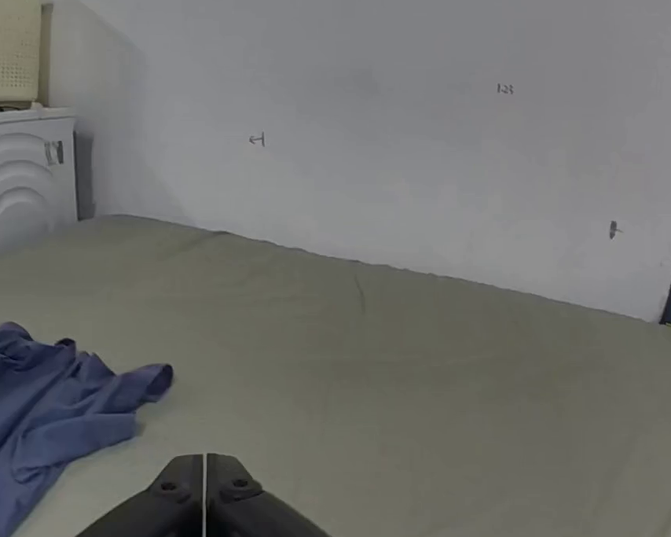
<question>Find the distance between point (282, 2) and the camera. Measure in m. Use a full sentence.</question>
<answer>The camera depth at point (282, 2) is 1.090 m.</answer>
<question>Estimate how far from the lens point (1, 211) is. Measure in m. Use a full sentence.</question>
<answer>The camera depth at point (1, 211) is 0.977 m.</answer>
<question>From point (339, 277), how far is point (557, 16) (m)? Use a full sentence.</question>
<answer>The straight-line distance between point (339, 277) and point (557, 16) is 0.852 m.</answer>
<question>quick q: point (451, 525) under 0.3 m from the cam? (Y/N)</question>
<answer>N</answer>
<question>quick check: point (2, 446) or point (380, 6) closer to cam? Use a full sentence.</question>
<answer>Out of point (2, 446) and point (380, 6), closest to the camera is point (2, 446).</answer>
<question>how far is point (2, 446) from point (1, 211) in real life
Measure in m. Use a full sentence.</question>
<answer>The 3D distance between point (1, 211) and point (2, 446) comes to 0.928 m.</answer>
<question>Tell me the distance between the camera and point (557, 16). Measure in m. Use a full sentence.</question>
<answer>In this image, the depth of point (557, 16) is roughly 0.939 m.</answer>
